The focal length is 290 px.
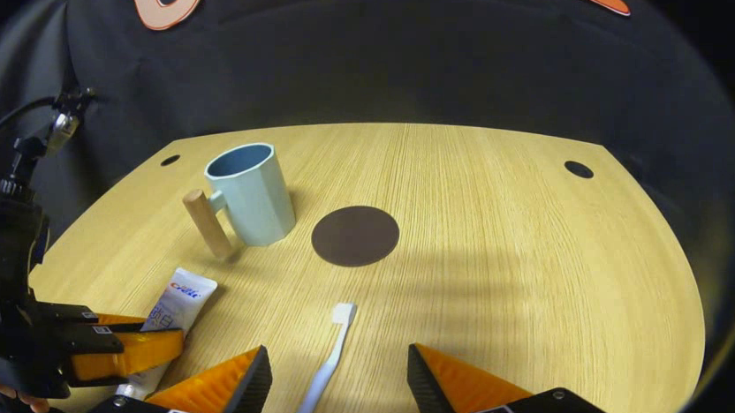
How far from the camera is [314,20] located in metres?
0.392

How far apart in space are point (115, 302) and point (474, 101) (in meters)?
0.631

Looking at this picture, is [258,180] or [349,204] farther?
[349,204]

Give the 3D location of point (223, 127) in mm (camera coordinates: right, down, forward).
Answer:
(-349, -233, 615)

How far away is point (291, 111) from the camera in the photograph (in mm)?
555

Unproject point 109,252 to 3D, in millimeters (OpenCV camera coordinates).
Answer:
(-378, 67, 279)

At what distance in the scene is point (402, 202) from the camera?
1.027 ft

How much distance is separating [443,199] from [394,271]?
0.403ft

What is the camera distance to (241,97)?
548 mm

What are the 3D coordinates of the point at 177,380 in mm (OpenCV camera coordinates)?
(-147, 154, 142)

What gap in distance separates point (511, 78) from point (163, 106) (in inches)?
32.66

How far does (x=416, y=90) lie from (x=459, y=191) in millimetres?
258

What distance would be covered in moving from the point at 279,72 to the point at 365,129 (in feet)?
0.723

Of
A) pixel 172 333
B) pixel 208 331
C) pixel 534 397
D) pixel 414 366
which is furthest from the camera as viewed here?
pixel 208 331

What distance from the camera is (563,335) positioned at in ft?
0.515

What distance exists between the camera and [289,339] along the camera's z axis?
7.14 inches

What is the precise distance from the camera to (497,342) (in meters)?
0.165

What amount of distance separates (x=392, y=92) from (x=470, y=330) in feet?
1.484

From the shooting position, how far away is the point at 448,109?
0.475 m

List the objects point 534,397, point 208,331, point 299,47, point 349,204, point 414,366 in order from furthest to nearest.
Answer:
point 299,47 > point 349,204 > point 208,331 > point 414,366 > point 534,397

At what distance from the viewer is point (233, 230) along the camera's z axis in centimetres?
26.7

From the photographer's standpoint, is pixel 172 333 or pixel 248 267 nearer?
pixel 172 333

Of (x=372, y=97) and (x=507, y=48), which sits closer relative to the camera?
(x=507, y=48)
